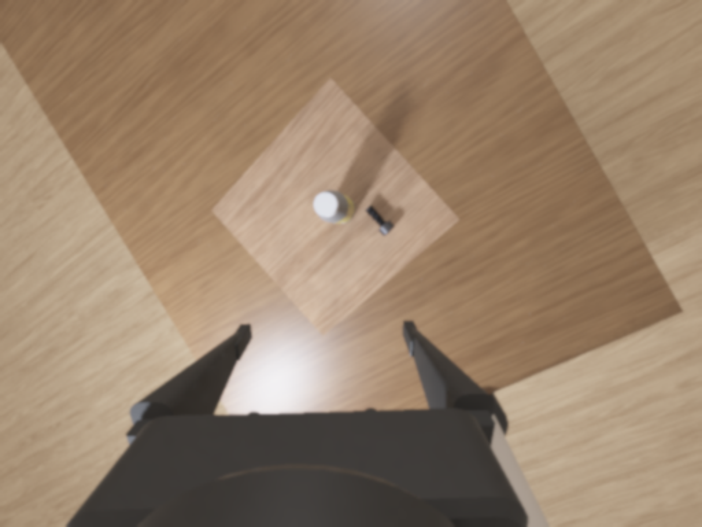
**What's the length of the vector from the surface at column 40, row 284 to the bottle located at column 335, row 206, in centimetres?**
196.5

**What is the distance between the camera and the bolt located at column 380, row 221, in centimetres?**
45.1

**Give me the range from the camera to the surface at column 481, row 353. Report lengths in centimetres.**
46.7

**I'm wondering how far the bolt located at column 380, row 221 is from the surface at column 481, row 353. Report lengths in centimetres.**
27.4

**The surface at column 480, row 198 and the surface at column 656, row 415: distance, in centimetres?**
131.8

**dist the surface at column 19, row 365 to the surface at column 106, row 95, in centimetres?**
195.7

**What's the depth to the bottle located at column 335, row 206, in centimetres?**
36.3

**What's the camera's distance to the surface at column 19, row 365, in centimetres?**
157.7

